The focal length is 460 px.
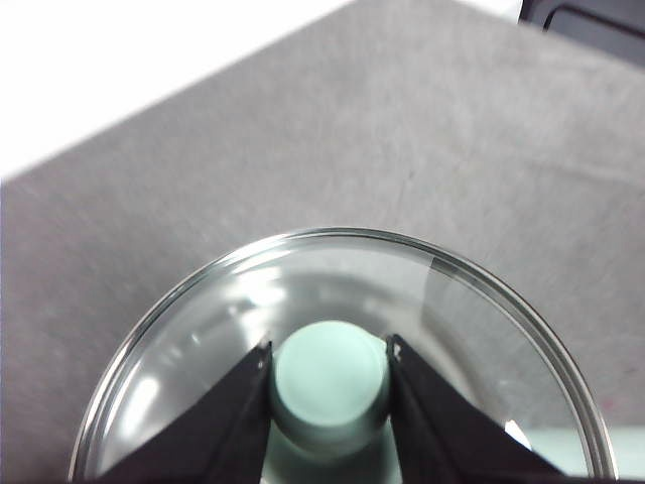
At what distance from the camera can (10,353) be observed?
0.337 m

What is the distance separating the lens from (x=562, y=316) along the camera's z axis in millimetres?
376

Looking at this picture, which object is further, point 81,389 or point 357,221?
point 357,221

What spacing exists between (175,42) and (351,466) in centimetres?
51.9

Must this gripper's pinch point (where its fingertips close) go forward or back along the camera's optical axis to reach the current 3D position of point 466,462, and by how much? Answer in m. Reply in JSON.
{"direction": "back", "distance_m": 0.054}

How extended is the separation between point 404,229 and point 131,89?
0.334 m

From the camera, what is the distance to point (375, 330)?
186 millimetres

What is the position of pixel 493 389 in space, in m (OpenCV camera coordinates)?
(0.055, 0.049, 0.154)

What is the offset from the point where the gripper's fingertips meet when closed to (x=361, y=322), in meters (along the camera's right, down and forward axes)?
(0.012, 0.003, 0.065)

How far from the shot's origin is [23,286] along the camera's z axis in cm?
37.2

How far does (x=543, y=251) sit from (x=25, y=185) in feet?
1.608

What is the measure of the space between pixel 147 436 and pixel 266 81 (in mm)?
491

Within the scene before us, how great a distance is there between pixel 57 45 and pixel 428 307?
428 mm

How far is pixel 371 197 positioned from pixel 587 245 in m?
0.203

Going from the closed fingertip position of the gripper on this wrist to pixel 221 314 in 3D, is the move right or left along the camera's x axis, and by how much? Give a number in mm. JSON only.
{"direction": "left", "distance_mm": 43}

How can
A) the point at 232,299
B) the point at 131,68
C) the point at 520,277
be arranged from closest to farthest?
the point at 232,299, the point at 520,277, the point at 131,68

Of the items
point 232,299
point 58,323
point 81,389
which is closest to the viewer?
point 232,299

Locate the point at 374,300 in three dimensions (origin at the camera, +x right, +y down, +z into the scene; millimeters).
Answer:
(18, 24, 189)

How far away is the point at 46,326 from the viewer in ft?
1.152

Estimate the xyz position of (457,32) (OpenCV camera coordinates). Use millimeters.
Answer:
(181, -300, 658)

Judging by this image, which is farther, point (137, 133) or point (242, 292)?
point (137, 133)

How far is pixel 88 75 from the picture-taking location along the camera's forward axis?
456mm

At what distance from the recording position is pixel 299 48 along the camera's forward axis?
2.020 ft

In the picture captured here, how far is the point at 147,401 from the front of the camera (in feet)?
0.508

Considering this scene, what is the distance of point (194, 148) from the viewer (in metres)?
0.483

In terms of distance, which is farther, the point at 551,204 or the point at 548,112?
the point at 548,112

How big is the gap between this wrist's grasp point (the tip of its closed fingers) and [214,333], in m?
0.066
